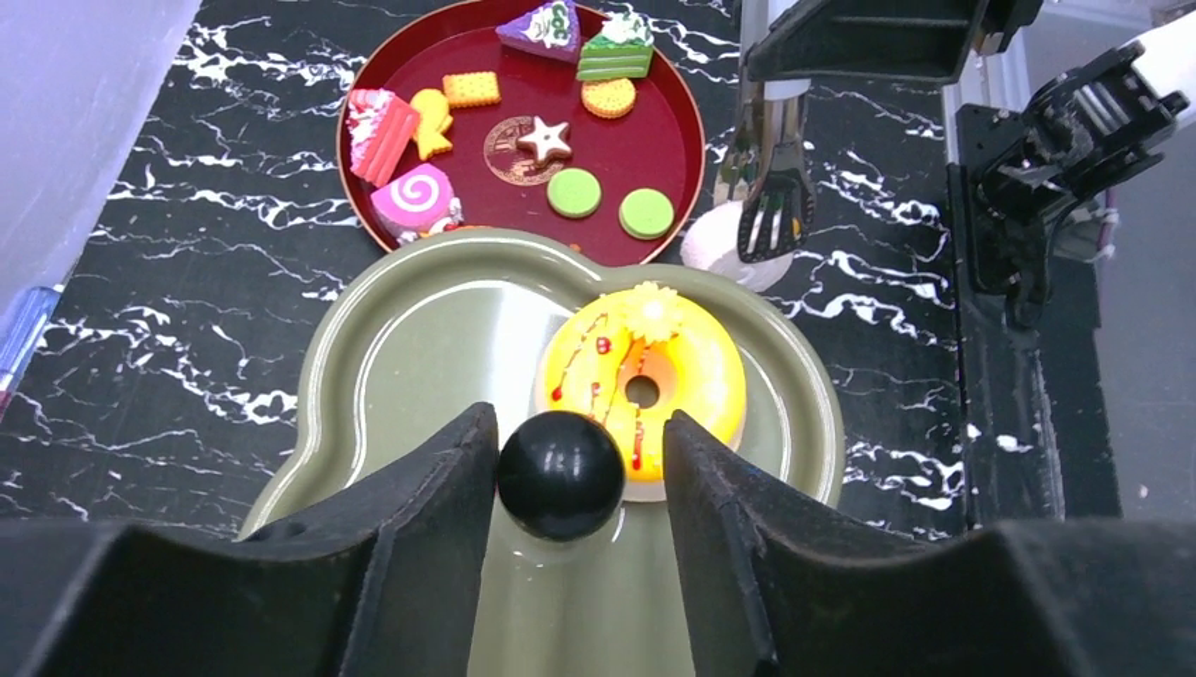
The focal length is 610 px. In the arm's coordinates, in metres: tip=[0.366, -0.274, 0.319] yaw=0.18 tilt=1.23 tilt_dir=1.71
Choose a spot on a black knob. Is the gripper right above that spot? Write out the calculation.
Black knob: pixel (562, 476)
Going straight down, the gripper lands at: (577, 416)
Offset right in the picture: about -0.005 m
Offset up in the picture: about -0.017 m
Picture right, in the arm's axes = (cos(yaw), sin(yaw)) = (cos(0.18), sin(0.18)) = (0.984, 0.179)
Picture up, in the arm's axes = (-sin(yaw), cos(yaw)) = (-0.179, 0.984)
Move = offset right * picture right + offset up * picture up = -0.005 * (0.984, 0.179) + (-0.017) * (-0.179, 0.984) = (-0.002, -0.018) m
Goal = tip + move = (0.366, -0.274) + (-0.002, -0.018) = (0.364, -0.292) m
Length of the move = sqrt((-0.002)^2 + (-0.018)^2) = 0.018 m
Lined up (within 0.02 m)? 0.018 < 0.02, so yes
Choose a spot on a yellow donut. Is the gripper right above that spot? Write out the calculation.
Yellow donut: pixel (641, 342)
Going straight down, the gripper lands at: (577, 416)
Offset right in the picture: about 0.022 m
Offset up in the picture: about 0.032 m
Picture right, in the arm's axes = (cos(yaw), sin(yaw)) = (cos(0.18), sin(0.18)) = (0.984, 0.179)
Picture up, in the arm's axes = (-sin(yaw), cos(yaw)) = (-0.179, 0.984)
Move = offset right * picture right + offset up * picture up = 0.022 * (0.984, 0.179) + 0.032 * (-0.179, 0.984) = (0.016, 0.035) m
Goal = tip + move = (0.366, -0.274) + (0.016, 0.035) = (0.382, -0.239) m
Length of the move = sqrt(0.016^2 + 0.035^2) = 0.038 m
Lined up (within 0.02 m)? 0.038 >= 0.02, so no
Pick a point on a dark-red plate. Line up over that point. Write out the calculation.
Dark-red plate: pixel (641, 151)
Going straight down, the gripper lands at: (577, 416)
Offset right in the picture: about 0.081 m
Offset up in the picture: about 0.309 m
Picture right, in the arm's axes = (cos(yaw), sin(yaw)) = (cos(0.18), sin(0.18)) = (0.984, 0.179)
Picture up, in the arm's axes = (-sin(yaw), cos(yaw)) = (-0.179, 0.984)
Move = offset right * picture right + offset up * picture up = 0.081 * (0.984, 0.179) + 0.309 * (-0.179, 0.984) = (0.024, 0.319) m
Goal = tip + move = (0.366, -0.274) + (0.024, 0.319) = (0.390, 0.045) m
Length of the move = sqrt(0.024^2 + 0.319^2) = 0.320 m
Lined up to begin with (within 0.02 m)? 0.320 >= 0.02, so no
